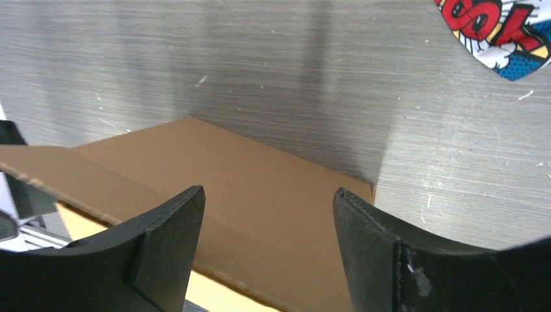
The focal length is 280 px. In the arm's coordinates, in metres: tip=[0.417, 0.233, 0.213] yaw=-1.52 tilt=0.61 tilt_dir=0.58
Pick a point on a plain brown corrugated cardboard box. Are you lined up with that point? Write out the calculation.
Plain brown corrugated cardboard box: at (268, 246)
Going straight down, the gripper lands at: (325, 118)
Offset right in the picture ≈ -0.007 m
Offset up in the picture ≈ -0.051 m
Picture right, in the arm's axes = (cos(yaw), sin(yaw)) = (cos(-1.52), sin(-1.52)) = (0.051, -0.999)
Picture up, in the arm's axes = (-sin(yaw), cos(yaw)) = (0.999, 0.051)
Move = offset right × picture right + offset up × picture up = -0.007 × (0.051, -0.999) + (-0.051) × (0.999, 0.051) = (-0.051, 0.004) m
Goal = tip + move = (0.417, 0.233) + (-0.051, 0.004) = (0.366, 0.237) m
Length of the move = √((-0.051)² + 0.004²) = 0.051 m
Lined up (within 0.02 m)? 0.051 ≥ 0.02, so no
